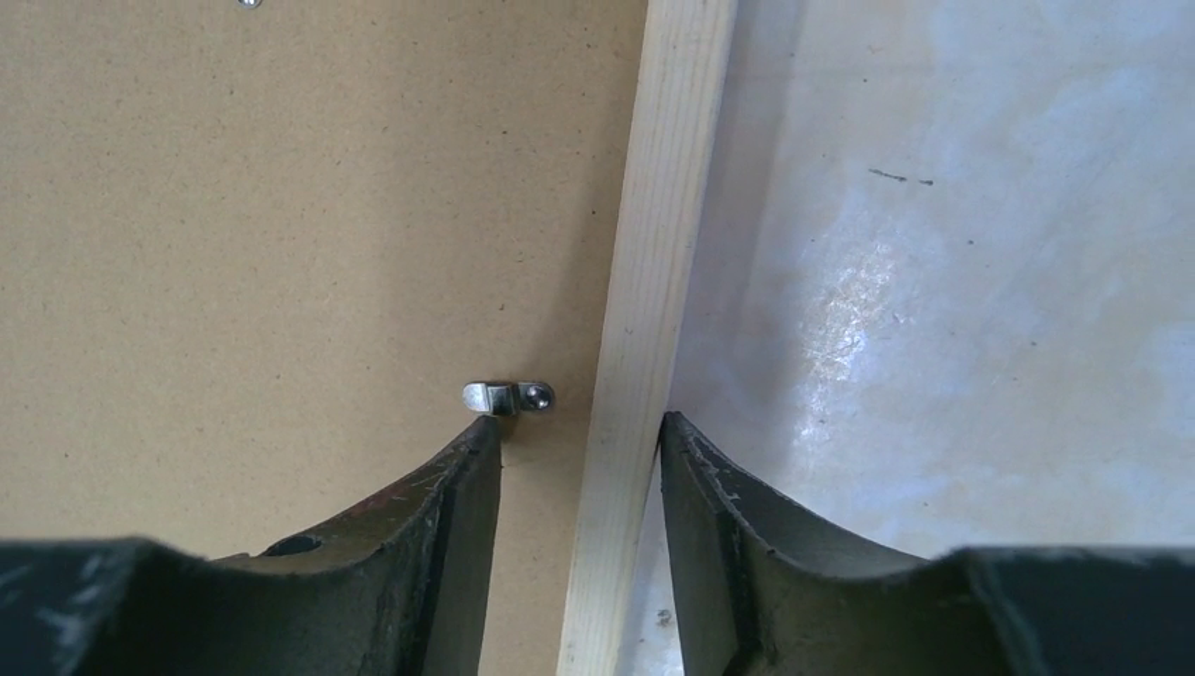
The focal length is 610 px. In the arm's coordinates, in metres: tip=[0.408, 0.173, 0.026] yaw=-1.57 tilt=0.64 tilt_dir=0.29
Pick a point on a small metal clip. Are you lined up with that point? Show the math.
Small metal clip: at (508, 397)
Spot straight below the gripper: (581, 426)
Gap right in the image ≈ -0.019 m
Gap up in the image ≈ 0.006 m
Image right, in the arm's axes = (cos(yaw), sin(yaw)) = (cos(-1.57), sin(-1.57)) = (0.001, -1.000)
Image up, in the arm's axes = (-sin(yaw), cos(yaw)) = (1.000, 0.001)
Move = gap right × image right + gap up × image up = -0.019 × (0.001, -1.000) + 0.006 × (1.000, 0.001) = (0.006, 0.019) m
Target = tip + move = (0.408, 0.173) + (0.006, 0.019) = (0.414, 0.192) m
Distance to move = √(0.006² + 0.019²) = 0.01992 m
Lined up (within 0.02 m)? 0.01992 < 0.02, so yes
